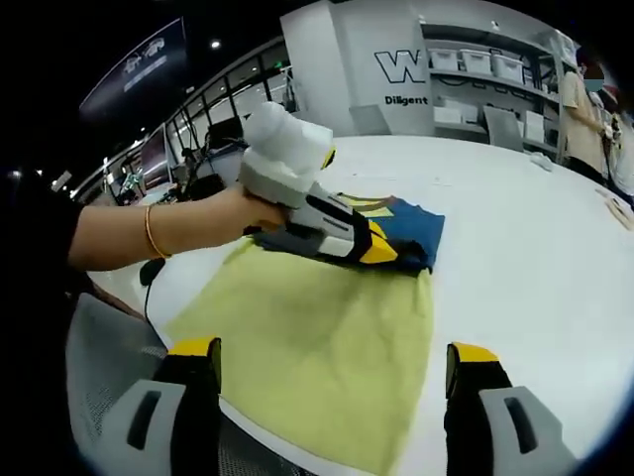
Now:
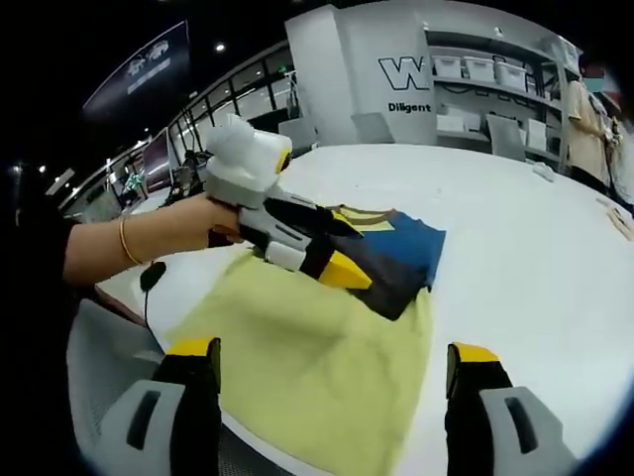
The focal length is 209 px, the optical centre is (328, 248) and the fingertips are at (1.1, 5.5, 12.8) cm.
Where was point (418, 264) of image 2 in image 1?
[418, 248]
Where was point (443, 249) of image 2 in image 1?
[442, 233]
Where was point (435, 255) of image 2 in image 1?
[434, 239]
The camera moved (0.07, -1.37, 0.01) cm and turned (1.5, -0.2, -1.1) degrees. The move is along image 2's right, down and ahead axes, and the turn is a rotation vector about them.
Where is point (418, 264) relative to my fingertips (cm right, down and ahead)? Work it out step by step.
Match in image 1: (418, 248)
Lens distortion: small
Without the rotation = (418, 248) rotated by (-1.5, 0.2, 1.1) degrees = (419, 255)
Shift in y = 255 − 264 = -9 px, too small to triangulate
Depth ≈ 28.3 cm
Right of the camera ≈ 13.0 cm
Down from the camera ≈ 2.4 cm
Offset = (right, down, depth) − fingertips = (13.0, 2.4, 28.3) − (1.1, 5.5, 12.8) = (11.9, -3.1, 15.5) cm
Would closing now pinch that exact spot? no
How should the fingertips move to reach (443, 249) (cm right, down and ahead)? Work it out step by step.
Match in image 1: (442, 233)
Lens distortion: too large to triangulate
Depth ≈ 30.9 cm
Right of the camera ≈ 18.9 cm
Down from the camera ≈ 0.2 cm
Offset = (right, down, depth) − fingertips = (18.9, 0.2, 30.9) − (1.1, 5.5, 12.8) = (17.8, -5.3, 18.1) cm
Would closing now pinch that exact spot? no
